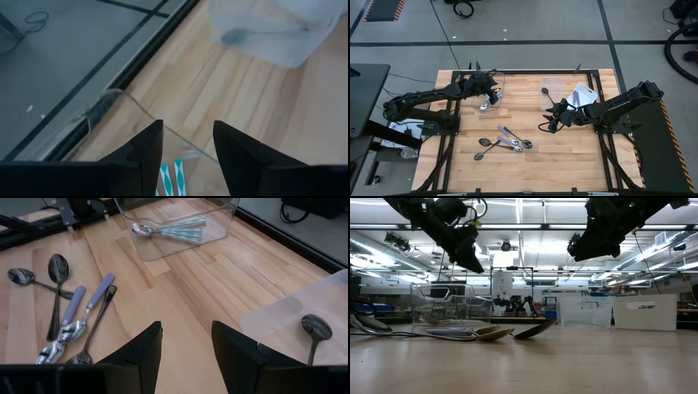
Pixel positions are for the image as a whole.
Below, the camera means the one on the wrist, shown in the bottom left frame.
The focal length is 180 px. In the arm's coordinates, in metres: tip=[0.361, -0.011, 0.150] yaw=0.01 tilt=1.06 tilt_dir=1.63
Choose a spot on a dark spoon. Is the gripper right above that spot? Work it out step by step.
Dark spoon: at (315, 328)
Where the gripper would land: (191, 389)
Error right in the picture ≈ 0.190 m
Error up in the picture ≈ 0.075 m
Picture right, in the arm's axes = (cos(yaw), sin(yaw)) = (cos(0.01), sin(0.01)) = (1.000, 0.010)
Picture up, in the arm's axes = (-sin(yaw), cos(yaw)) = (-0.010, 1.000)
Move = error right · picture right + error up · picture up = 0.190 · (1.000, 0.010) + 0.075 · (-0.010, 1.000) = (0.189, 0.077) m
New position = tip + move = (0.361, -0.011) + (0.189, 0.077) = (0.550, 0.066) m
Length of the move = √(0.189² + 0.077²) = 0.204 m
Lined up (within 0.02 m)? 0.204 ≥ 0.02, so no
